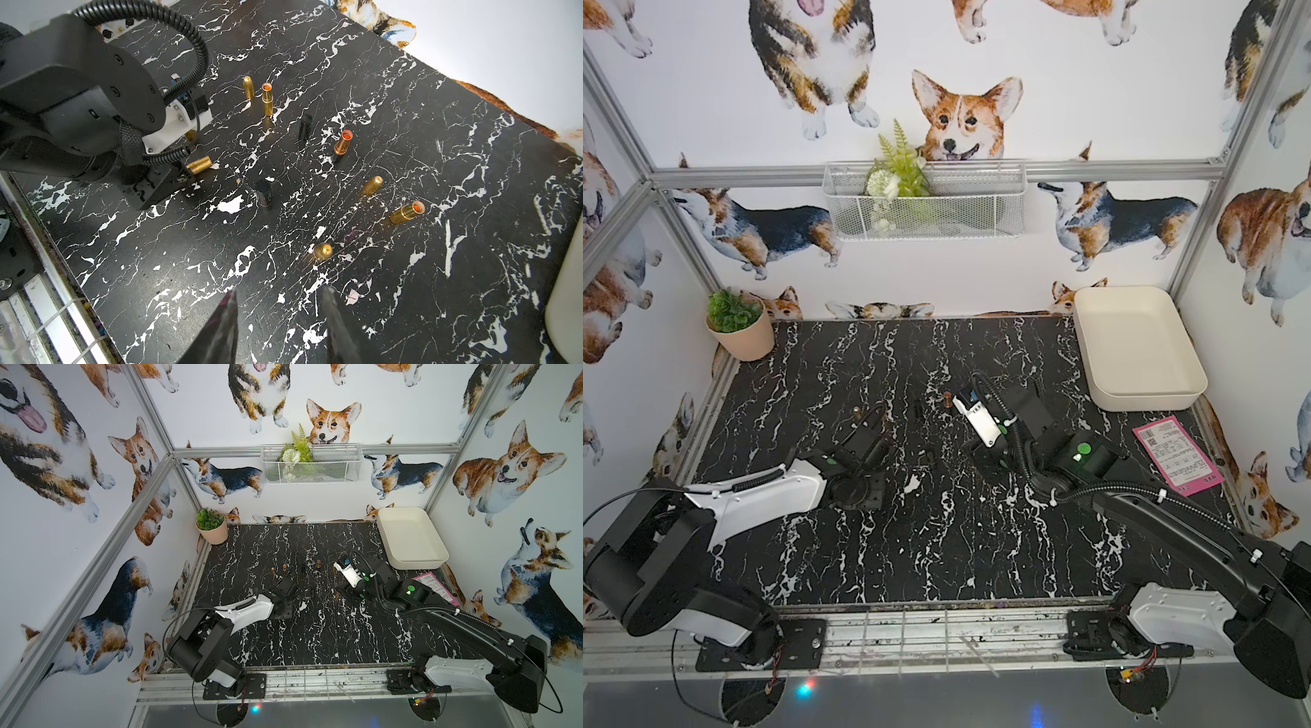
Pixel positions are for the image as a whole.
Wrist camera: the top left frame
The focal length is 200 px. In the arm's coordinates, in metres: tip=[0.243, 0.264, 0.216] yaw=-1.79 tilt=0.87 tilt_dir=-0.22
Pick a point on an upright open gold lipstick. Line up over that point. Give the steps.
Upright open gold lipstick: pixel (267, 98)
Where the gripper would land: (282, 285)
Error right in the picture ≈ -0.029 m
Error up in the picture ≈ 0.272 m
Picture right, in the arm's axes = (cos(yaw), sin(yaw)) = (cos(-1.79), sin(-1.79)) = (-0.217, -0.976)
Picture up, in the arm's axes = (-sin(yaw), cos(yaw)) = (0.976, -0.217)
Move = error right × picture right + error up × picture up = -0.029 × (-0.217, -0.976) + 0.272 × (0.976, -0.217) = (0.272, -0.031) m
Goal = tip + move = (0.243, 0.264) + (0.272, -0.031) = (0.515, 0.233) m
Length of the move = √(0.272² + (-0.031)²) = 0.274 m
Lined up before the move (within 0.02 m)? 0.274 ≥ 0.02, so no
